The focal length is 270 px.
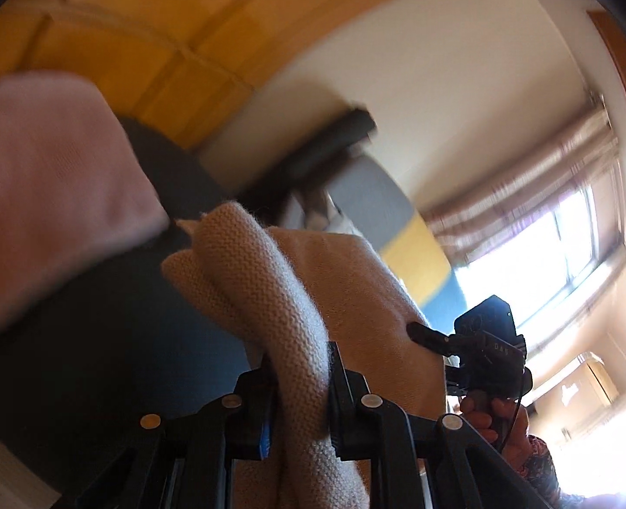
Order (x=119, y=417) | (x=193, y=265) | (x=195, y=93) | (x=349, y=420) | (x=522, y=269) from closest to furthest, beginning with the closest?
1. (x=349, y=420)
2. (x=193, y=265)
3. (x=119, y=417)
4. (x=195, y=93)
5. (x=522, y=269)

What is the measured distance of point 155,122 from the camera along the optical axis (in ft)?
1.959

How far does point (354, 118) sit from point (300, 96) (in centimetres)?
29.4

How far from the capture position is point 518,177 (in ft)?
3.704

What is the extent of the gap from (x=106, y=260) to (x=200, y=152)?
120.7cm

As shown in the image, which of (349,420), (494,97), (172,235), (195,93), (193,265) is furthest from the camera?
(494,97)

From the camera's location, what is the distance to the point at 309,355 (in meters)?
0.088

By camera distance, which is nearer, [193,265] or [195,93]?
[193,265]

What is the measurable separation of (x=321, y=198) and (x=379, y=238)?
12.34 inches

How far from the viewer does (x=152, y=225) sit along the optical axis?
27.1 cm

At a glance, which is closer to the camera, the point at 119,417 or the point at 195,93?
the point at 119,417

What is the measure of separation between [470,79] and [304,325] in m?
1.619

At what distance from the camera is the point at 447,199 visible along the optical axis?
133.0 centimetres

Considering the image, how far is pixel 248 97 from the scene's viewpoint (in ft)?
3.523

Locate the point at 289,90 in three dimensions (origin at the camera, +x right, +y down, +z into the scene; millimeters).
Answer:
(-104, -791, 1117)

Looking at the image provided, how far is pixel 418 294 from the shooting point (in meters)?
1.260

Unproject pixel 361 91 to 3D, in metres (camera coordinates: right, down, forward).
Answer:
(0.240, -0.790, 1.117)

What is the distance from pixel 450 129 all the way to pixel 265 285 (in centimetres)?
148.5

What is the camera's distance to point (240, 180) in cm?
129.2

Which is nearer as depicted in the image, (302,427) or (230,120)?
(302,427)

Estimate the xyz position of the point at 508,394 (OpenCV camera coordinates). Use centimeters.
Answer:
(19.7, 13.1, 18.6)

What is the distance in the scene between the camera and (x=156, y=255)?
26.6 cm

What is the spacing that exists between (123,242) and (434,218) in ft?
4.591
